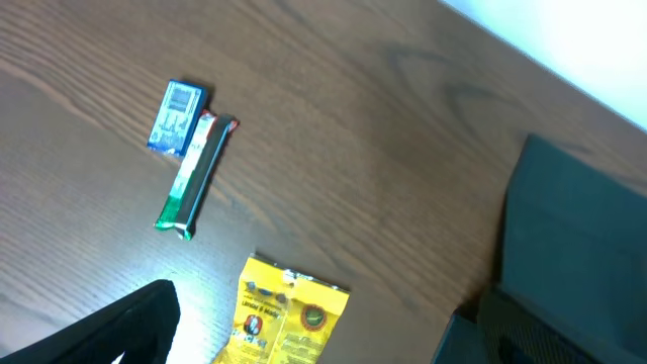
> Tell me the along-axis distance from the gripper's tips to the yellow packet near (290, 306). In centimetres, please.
17.5
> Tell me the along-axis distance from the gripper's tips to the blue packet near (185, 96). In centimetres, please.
27.8
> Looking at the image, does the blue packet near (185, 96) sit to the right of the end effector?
No
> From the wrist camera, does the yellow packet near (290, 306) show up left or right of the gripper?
left
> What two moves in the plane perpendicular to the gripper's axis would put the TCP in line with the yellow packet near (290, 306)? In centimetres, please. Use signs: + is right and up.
(-3.7, -19.1)
